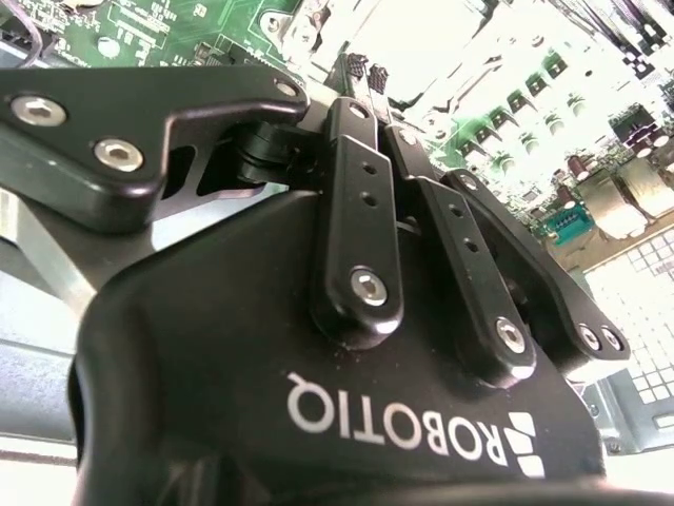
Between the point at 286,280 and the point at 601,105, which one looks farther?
the point at 601,105

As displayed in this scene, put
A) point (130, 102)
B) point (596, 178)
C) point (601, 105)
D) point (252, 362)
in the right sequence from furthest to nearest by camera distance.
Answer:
1. point (596, 178)
2. point (601, 105)
3. point (130, 102)
4. point (252, 362)

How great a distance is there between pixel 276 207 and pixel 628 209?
0.20 meters

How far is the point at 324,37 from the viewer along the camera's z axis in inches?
6.45

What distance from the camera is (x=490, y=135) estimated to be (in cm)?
20.2

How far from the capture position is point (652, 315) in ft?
0.67

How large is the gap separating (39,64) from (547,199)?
0.26 m

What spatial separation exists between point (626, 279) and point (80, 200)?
9.89 inches

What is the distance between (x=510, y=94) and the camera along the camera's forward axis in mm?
191

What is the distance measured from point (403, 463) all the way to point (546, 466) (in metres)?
0.03

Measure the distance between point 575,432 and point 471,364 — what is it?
0.03 m

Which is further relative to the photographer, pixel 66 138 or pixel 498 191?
pixel 498 191

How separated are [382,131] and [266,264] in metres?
0.08

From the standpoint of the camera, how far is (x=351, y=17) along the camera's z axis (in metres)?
0.16

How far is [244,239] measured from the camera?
7.8 cm

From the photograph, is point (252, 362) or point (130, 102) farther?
point (130, 102)

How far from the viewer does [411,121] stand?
0.20 meters

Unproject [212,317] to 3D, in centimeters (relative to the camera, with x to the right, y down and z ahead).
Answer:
(-1.9, 1.0, 6.4)

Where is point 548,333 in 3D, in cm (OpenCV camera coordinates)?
(5.2, 2.0, 10.1)

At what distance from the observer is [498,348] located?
7.6 cm

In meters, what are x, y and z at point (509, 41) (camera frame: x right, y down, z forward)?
(0.071, -0.085, 0.168)

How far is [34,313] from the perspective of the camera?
12.2 centimetres

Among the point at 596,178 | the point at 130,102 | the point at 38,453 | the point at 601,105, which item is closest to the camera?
the point at 130,102
